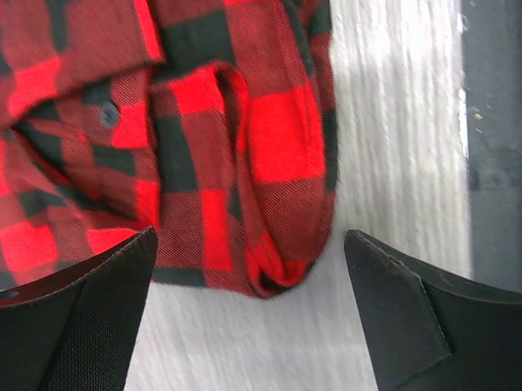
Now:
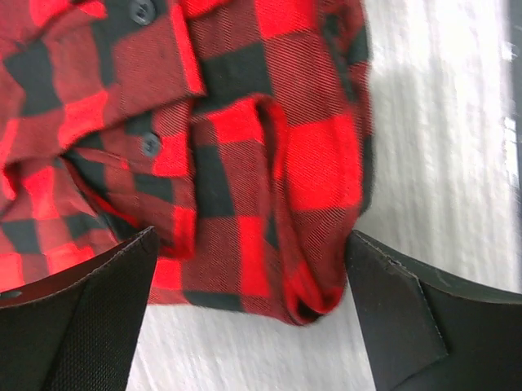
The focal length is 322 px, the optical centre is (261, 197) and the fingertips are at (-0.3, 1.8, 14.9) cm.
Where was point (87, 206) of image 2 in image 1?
[43, 182]
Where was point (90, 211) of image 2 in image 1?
[46, 187]
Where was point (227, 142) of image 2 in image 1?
[189, 112]
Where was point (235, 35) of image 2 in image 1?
[196, 2]
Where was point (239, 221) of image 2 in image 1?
[202, 194]
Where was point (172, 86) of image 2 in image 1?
[129, 51]
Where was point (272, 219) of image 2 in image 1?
[236, 192]
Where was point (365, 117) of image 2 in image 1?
[327, 90]
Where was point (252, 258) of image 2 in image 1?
[215, 232]
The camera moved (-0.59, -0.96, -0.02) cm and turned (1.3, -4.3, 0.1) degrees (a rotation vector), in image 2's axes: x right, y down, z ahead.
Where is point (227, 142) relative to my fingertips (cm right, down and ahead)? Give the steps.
Same point in image 1: (189, 112)
Lens distortion: small
Corrected for the turn = (189, 112) rotated by (-1.3, 4.3, -0.1) degrees = (214, 121)
Disparity in y = 121 - 142 = -21 px
Pixels from centre = 121 - 197 = -76 px
Depth = (focal length × move down - pixels from centre × move ahead) / disparity = (322 × (-0.96) - (-76) × (-0.02)) / (-21) = (-309.12 - 1.52) / (-21) = -310.64 / (-21) = 14.8 cm
Right of the camera = (x - centre x) × depth / focal length = (227 - 261) × 14.8 / 322 = -1.6 cm
Down from the camera = (y - centre y) × depth / focal length = (142 - 197) × 14.8 / 322 = -2.5 cm
From the fingertips = (right, down, depth) - fingertips = (-1.6, -2.5, 14.8) - (-0.3, 1.8, 14.9) = (-1.3, -4.3, -0.1) cm
Is that point where the fingertips would close? no
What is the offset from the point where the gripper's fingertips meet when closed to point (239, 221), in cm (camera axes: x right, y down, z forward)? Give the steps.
Same point in image 1: (202, 194)
Lens distortion: small
Corrected for the turn = (202, 194) rotated by (-1.3, 4.3, -0.1) degrees = (227, 201)
Disparity in y = 201 - 221 = -20 px
Pixels from centre = 201 - 197 = 4 px
Depth = (focal length × move down - pixels from centre × move ahead) / disparity = (322 × (-0.96) - 4 × (-0.02)) / (-20) = (-309.12 - (-0.08)) / (-20) = -309.04 / (-20) = 15.5 cm
Right of the camera = (x - centre x) × depth / focal length = (239 - 261) × 15.5 / 322 = -1.1 cm
Down from the camera = (y - centre y) × depth / focal length = (221 - 197) × 15.5 / 322 = 1.2 cm
From the fingertips = (right, down, depth) - fingertips = (-1.1, 1.2, 15.5) - (-0.3, 1.8, 14.9) = (-0.8, -0.6, 0.6) cm
Is that point where the fingertips would close? maybe
